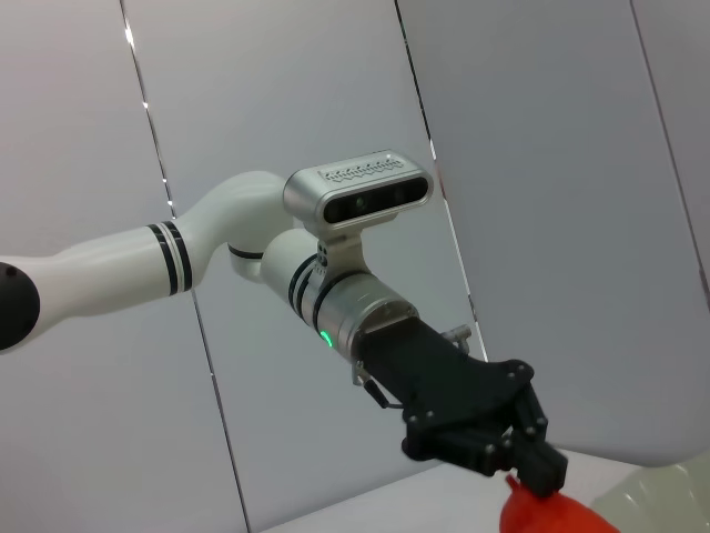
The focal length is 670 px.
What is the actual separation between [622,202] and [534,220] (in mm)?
148

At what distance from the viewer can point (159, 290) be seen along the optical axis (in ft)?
1.71

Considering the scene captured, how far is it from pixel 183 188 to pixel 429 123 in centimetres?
39.5

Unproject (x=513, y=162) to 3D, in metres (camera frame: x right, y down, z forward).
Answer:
(0.200, -0.140, 0.893)

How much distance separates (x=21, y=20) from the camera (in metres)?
0.87

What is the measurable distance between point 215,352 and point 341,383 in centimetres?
18.2

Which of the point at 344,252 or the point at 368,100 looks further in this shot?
the point at 368,100

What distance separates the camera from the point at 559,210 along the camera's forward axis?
0.83m

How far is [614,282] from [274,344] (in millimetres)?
449

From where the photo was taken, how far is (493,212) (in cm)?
95.2

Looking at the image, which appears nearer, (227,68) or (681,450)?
(681,450)

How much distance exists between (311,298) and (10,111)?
0.58m

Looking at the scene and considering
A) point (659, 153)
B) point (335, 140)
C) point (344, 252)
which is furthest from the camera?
point (335, 140)

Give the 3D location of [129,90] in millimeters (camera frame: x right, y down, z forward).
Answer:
(-312, -237, 905)

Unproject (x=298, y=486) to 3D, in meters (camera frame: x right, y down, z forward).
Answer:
(-0.086, 0.297, 0.915)

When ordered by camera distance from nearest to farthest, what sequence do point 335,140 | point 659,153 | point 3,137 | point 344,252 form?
point 344,252, point 659,153, point 3,137, point 335,140

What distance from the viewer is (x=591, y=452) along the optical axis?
33.42 inches

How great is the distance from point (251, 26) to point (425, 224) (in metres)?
0.39

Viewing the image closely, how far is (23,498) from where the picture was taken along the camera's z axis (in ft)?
2.65

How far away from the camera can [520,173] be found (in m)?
0.88

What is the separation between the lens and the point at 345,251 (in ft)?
1.58

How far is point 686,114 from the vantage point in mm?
653

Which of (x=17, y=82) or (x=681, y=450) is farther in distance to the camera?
(x=17, y=82)
